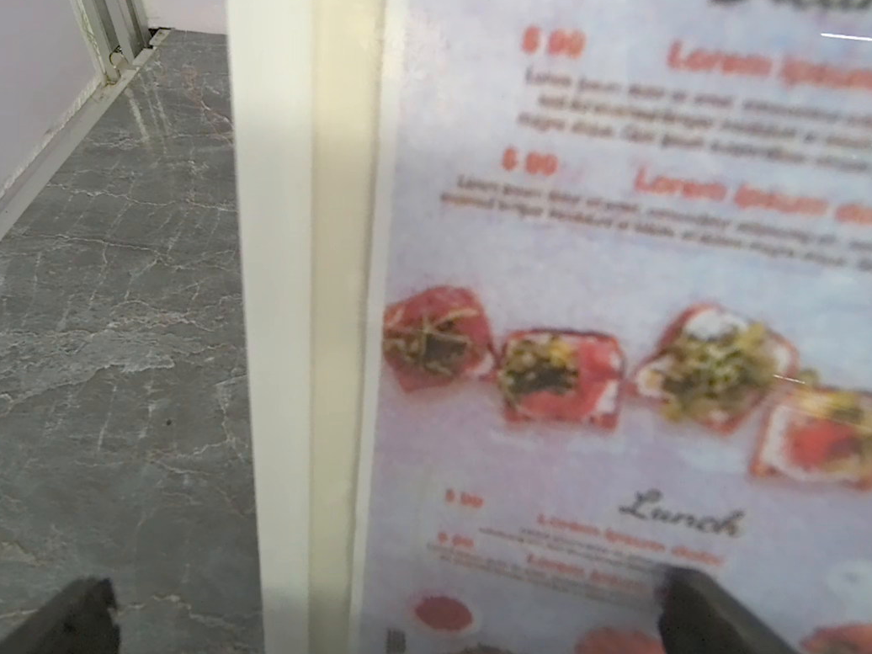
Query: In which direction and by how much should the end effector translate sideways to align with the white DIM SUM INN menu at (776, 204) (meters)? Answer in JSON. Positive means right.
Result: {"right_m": 0.047}
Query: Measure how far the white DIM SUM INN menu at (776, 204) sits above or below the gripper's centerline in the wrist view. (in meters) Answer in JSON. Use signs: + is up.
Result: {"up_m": 0.066}
